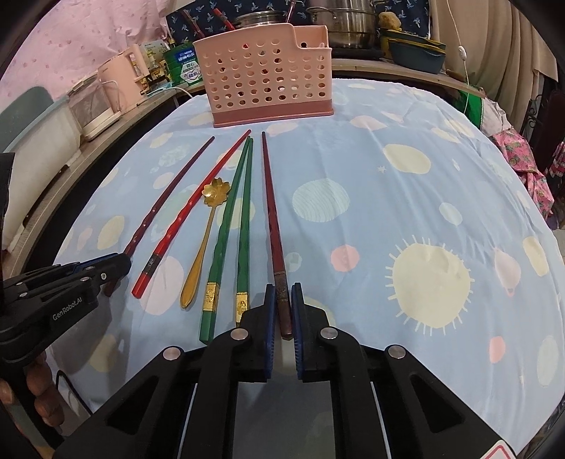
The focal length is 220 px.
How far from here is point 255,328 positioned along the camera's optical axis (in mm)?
83

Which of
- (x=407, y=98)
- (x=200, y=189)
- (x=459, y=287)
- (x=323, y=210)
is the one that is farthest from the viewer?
(x=407, y=98)

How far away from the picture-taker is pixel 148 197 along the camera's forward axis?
0.21m

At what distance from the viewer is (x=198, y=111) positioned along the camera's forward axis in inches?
14.43

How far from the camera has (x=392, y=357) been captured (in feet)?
0.20

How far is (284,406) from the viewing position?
8.9 centimetres

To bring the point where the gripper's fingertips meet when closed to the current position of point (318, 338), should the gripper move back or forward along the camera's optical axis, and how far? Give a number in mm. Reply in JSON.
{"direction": "back", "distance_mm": 54}

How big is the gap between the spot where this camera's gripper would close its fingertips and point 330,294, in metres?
0.03

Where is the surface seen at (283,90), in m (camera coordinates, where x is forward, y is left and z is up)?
(0.251, 0.000, 0.201)

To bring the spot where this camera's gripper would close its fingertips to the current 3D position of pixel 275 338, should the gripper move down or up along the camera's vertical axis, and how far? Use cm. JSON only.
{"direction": "down", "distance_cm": 2.0}

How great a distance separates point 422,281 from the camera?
118mm

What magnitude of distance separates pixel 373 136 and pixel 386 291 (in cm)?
18.6

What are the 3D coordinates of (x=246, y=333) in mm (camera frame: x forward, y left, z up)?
(76, 14, -36)

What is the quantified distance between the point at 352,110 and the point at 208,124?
22.9cm

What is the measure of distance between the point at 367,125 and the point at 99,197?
0.41 meters

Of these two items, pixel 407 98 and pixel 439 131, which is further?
pixel 407 98

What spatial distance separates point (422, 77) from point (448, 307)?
0.71 metres

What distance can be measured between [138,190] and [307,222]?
21.7 centimetres

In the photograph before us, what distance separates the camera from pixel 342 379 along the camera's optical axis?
0.05 metres

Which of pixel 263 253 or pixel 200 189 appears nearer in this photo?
pixel 263 253

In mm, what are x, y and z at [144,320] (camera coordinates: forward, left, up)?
(127, 101, -60)

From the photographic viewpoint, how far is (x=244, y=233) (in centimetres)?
16.0

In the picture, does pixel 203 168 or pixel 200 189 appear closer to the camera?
pixel 200 189

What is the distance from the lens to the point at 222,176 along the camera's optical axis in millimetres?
213

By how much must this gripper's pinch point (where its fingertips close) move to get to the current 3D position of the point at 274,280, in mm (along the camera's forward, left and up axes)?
(6, 7, 9)

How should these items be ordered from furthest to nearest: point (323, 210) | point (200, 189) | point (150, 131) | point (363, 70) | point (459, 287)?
point (363, 70) → point (150, 131) → point (200, 189) → point (323, 210) → point (459, 287)

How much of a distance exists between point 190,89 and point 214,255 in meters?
0.73
